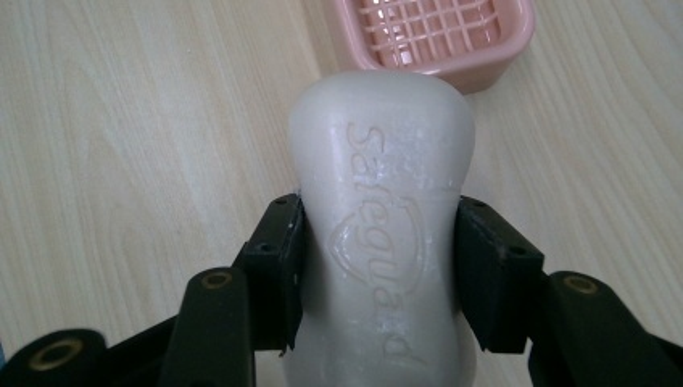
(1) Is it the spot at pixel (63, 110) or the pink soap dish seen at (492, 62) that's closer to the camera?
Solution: pink soap dish seen at (492, 62)
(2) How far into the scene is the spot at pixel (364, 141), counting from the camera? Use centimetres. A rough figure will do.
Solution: 7
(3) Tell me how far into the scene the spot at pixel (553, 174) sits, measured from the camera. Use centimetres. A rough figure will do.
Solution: 18
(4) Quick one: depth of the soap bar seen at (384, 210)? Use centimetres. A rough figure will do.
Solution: 7
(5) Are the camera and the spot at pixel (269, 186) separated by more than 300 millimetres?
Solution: No
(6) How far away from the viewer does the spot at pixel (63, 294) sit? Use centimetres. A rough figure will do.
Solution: 17
